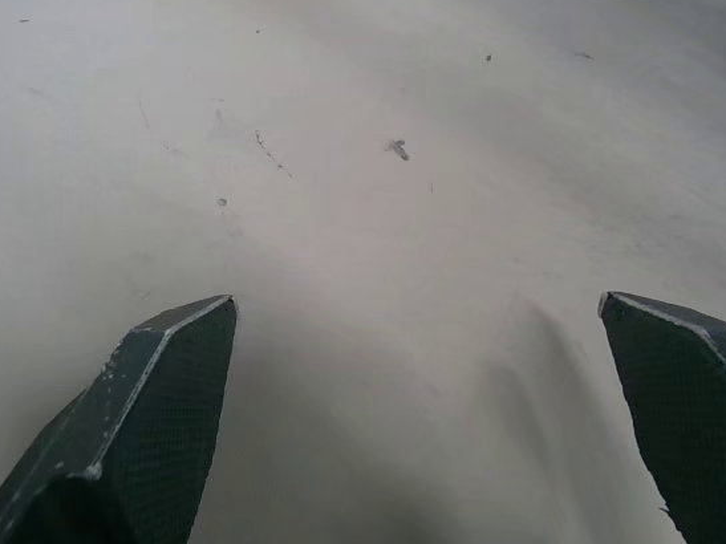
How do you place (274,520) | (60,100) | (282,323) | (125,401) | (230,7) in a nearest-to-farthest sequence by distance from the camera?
(125,401)
(274,520)
(282,323)
(60,100)
(230,7)

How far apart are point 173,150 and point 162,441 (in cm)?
9.4

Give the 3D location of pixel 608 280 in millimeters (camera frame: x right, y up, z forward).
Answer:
(64, -2, 135)

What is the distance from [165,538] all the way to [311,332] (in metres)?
0.053

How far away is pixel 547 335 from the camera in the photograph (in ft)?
0.400

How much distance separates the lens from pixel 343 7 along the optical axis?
0.663ft

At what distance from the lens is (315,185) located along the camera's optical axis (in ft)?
0.464

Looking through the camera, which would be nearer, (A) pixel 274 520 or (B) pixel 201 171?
(A) pixel 274 520

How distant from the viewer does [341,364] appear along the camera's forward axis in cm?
11.0

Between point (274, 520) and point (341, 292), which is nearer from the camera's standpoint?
point (274, 520)

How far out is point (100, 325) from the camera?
0.353 ft

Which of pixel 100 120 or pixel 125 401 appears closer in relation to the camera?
pixel 125 401

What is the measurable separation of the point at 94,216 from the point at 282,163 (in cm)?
4.9

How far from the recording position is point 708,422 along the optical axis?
0.068 metres

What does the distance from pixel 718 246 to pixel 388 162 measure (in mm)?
100

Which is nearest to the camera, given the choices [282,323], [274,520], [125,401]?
[125,401]

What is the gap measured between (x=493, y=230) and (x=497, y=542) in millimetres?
78

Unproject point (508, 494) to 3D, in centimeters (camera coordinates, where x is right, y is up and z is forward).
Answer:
(2.8, -4.3, 9.9)

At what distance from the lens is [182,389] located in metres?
0.075

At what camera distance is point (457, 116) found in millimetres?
169

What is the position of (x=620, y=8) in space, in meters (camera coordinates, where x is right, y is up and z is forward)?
(0.121, 0.124, 0.243)

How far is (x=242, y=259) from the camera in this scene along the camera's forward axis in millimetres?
123

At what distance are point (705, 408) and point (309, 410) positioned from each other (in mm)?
67
